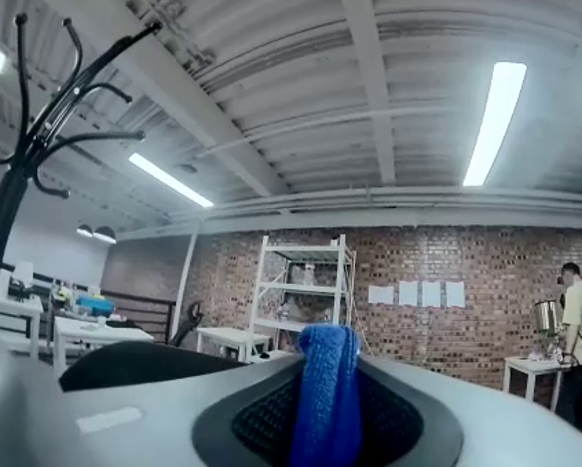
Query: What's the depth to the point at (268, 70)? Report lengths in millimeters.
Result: 1583 mm
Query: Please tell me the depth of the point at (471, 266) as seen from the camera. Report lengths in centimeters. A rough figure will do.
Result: 185 cm
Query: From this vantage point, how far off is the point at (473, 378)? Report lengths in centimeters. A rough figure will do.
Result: 139 cm
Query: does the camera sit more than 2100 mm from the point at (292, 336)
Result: yes
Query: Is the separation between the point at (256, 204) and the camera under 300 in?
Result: yes
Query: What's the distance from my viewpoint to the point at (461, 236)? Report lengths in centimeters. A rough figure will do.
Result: 203 cm
